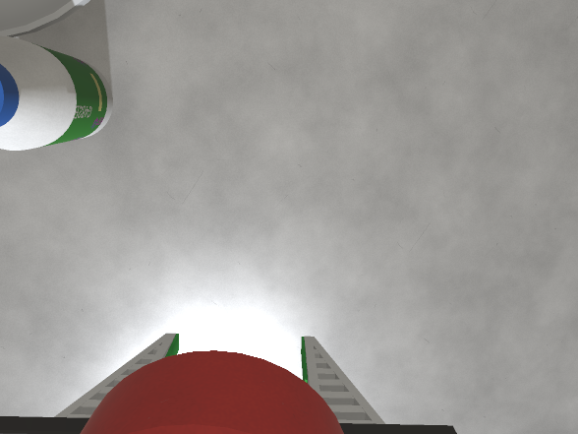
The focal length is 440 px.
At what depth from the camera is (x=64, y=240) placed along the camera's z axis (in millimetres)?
308

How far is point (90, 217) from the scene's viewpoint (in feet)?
1.005

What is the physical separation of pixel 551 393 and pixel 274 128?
34.7cm

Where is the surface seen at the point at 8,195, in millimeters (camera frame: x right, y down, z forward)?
(-190, -15, 295)

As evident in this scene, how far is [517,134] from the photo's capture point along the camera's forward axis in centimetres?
33.7

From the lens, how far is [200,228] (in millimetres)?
319

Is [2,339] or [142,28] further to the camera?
[2,339]

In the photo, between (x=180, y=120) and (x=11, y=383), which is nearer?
(x=180, y=120)

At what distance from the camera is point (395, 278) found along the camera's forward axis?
13.83 inches

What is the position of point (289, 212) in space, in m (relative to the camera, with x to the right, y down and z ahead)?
(0.000, -0.004, 0.326)

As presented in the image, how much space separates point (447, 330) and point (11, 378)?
1.126 ft

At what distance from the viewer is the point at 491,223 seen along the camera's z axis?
35.2cm

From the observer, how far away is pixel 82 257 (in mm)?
312

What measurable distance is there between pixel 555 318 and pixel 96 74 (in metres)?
0.410

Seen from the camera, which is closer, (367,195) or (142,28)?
(142,28)

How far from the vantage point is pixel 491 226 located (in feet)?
1.157

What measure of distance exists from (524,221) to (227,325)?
253mm
